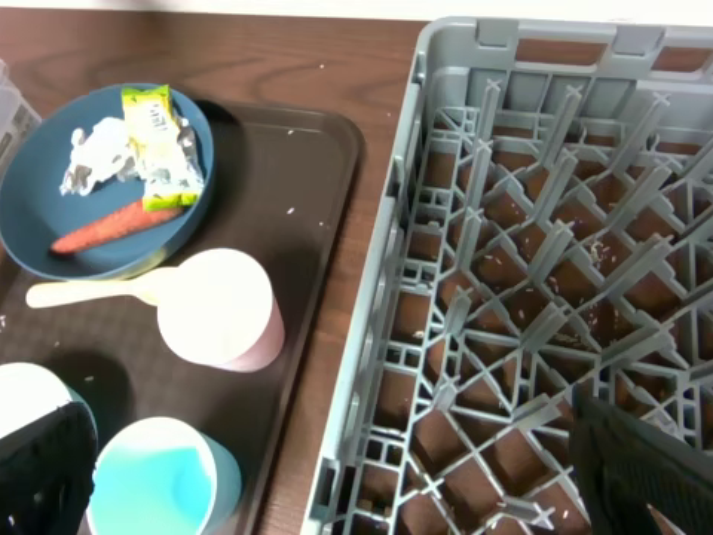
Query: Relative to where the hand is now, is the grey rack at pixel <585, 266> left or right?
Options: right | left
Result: right
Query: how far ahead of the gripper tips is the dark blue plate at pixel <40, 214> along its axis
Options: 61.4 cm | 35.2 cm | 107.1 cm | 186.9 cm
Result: 35.2 cm
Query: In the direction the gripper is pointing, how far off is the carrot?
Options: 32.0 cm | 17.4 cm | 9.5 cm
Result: 32.0 cm
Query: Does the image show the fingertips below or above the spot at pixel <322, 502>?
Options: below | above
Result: above
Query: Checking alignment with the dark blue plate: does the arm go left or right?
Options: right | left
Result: left
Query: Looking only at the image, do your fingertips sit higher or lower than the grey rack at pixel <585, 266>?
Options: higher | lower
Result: lower
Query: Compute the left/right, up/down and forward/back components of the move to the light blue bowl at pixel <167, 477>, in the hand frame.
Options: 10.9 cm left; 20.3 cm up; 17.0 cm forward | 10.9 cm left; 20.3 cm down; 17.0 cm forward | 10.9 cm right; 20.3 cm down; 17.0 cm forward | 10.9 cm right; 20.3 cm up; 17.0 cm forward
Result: 10.9 cm left; 20.3 cm down; 17.0 cm forward
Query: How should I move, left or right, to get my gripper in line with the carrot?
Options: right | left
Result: left
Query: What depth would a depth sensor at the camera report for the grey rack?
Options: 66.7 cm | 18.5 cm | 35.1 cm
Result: 35.1 cm
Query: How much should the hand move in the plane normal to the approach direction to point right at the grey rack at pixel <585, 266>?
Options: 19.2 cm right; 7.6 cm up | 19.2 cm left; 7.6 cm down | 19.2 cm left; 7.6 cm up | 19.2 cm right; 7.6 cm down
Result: 19.2 cm right; 7.6 cm down
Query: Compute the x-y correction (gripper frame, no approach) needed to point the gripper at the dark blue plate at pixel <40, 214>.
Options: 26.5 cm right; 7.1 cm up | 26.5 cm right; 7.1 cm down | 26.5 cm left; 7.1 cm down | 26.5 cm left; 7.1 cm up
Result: 26.5 cm left; 7.1 cm down
